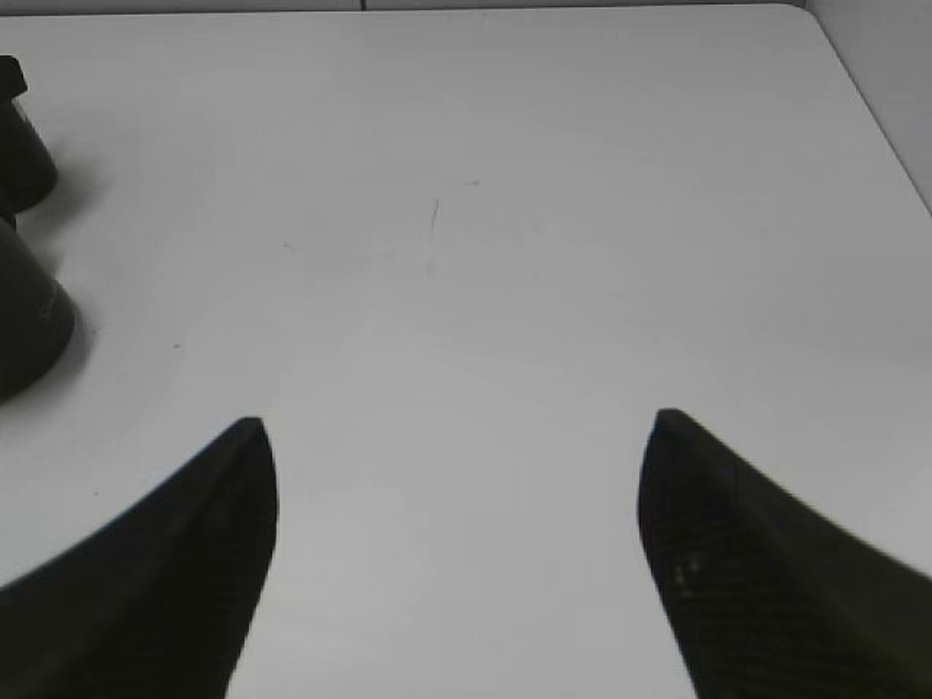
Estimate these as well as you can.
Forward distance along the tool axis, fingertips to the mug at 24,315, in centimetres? 23.6 cm
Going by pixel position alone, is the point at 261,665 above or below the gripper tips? below
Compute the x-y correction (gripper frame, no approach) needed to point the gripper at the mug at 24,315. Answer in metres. left: 0.215 m, down: 0.072 m
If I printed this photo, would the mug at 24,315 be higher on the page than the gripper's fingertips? yes
